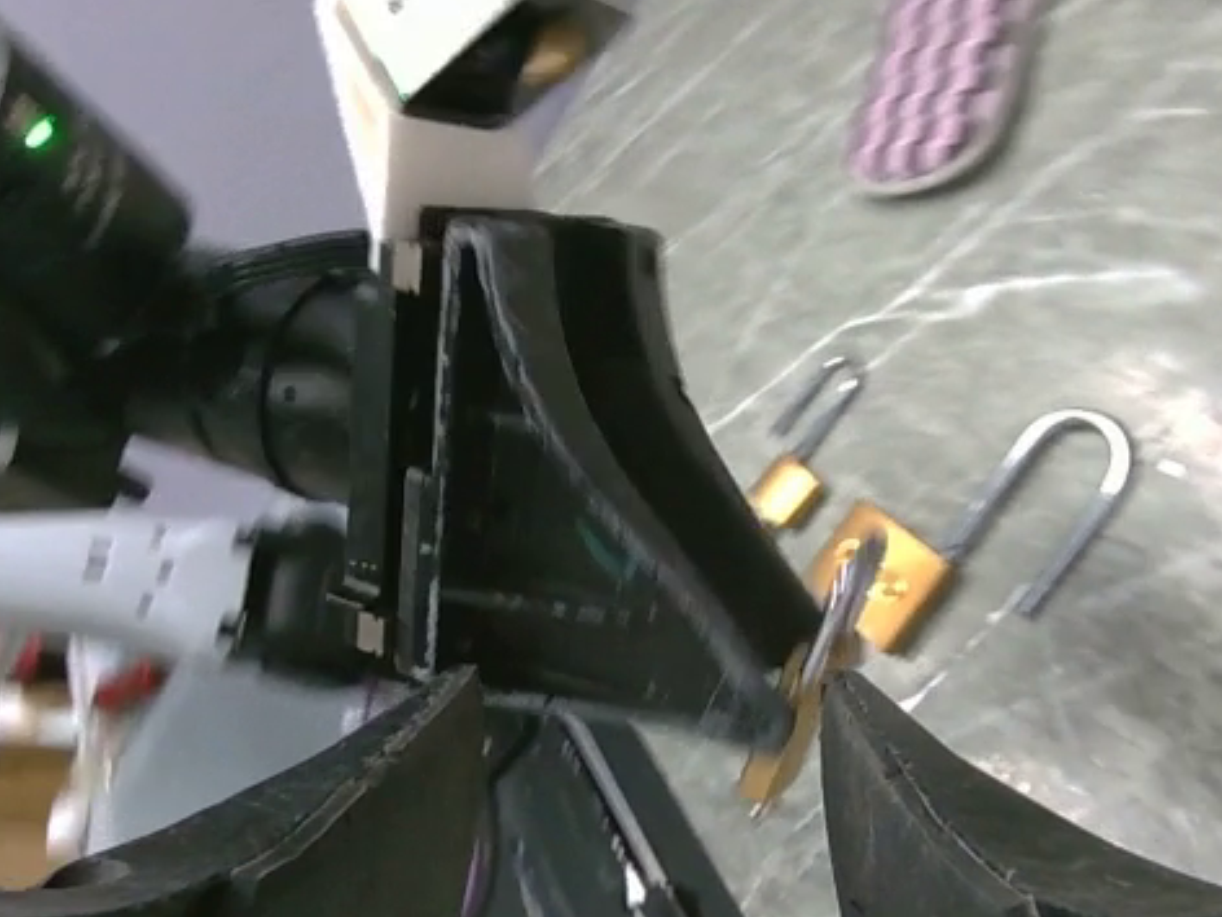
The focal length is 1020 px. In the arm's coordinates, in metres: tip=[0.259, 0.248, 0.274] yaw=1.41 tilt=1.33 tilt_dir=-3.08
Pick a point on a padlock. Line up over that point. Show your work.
Padlock: pixel (917, 571)
Spot straight below the gripper: (1216, 838)
Offset right in the picture ≈ -0.091 m
Offset up in the picture ≈ 0.111 m
Picture right, in the arm's axes = (cos(yaw), sin(yaw)) = (cos(1.41), sin(1.41)) = (0.160, 0.987)
Picture up, in the arm's axes = (-sin(yaw), cos(yaw)) = (-0.987, 0.160)
Move = offset right × picture right + offset up × picture up = -0.091 × (0.160, 0.987) + 0.111 × (-0.987, 0.160) = (-0.124, -0.072) m
New position = tip + move = (0.259, 0.248) + (-0.124, -0.072) = (0.135, 0.176) m
Distance to move = √((-0.124)² + (-0.072)²) = 0.143 m
Already lined up (within 0.02 m)? 0.143 ≥ 0.02, so no
